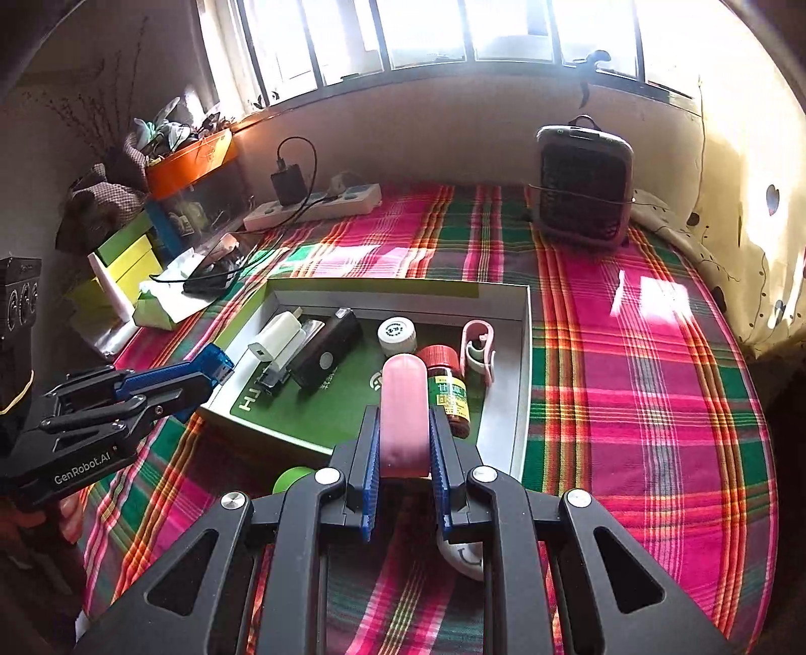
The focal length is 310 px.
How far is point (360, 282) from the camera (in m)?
0.255
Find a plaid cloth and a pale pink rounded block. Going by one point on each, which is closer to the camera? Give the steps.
Plaid cloth: pixel (648, 414), depth ≈ 15.6 cm
Pale pink rounded block: pixel (404, 387), depth ≈ 11.6 cm
Compare the depths: 11.6 < 15.6
Answer: pale pink rounded block
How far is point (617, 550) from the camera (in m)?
0.045
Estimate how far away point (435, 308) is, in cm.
24.6
